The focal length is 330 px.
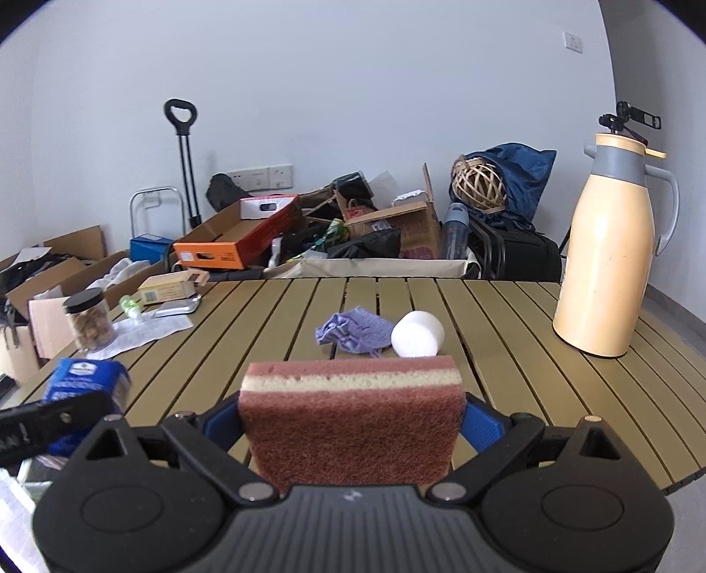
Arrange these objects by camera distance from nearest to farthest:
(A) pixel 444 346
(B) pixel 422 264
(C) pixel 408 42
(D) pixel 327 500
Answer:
(D) pixel 327 500
(A) pixel 444 346
(B) pixel 422 264
(C) pixel 408 42

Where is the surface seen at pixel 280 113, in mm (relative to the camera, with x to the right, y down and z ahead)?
(-271, -751, 1014)

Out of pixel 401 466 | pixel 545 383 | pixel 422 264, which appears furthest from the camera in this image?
pixel 422 264

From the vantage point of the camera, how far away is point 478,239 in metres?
0.730

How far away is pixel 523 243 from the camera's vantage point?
0.805 meters

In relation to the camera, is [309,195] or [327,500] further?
[309,195]

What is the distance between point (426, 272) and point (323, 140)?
2.301 ft

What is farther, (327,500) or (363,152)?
(363,152)

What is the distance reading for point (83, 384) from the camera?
0.468 ft

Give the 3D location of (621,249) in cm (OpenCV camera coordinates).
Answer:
(34.8, -8.9, 31.6)

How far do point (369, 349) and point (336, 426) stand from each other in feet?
0.972

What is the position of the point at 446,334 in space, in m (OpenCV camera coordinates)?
(0.134, 0.025, 0.467)

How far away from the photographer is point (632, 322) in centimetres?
35.1

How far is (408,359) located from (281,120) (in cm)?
119.9

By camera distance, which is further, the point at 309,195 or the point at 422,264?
the point at 309,195

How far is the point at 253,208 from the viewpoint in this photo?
100.4 cm

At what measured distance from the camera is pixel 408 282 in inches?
25.93

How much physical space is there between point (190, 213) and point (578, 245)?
3.414ft

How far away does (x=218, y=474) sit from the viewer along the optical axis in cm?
6.0

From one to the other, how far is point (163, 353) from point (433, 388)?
45.3 centimetres

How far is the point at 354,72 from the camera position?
93.7 cm

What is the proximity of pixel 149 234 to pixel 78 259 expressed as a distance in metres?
0.497

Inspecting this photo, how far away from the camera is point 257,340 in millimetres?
472
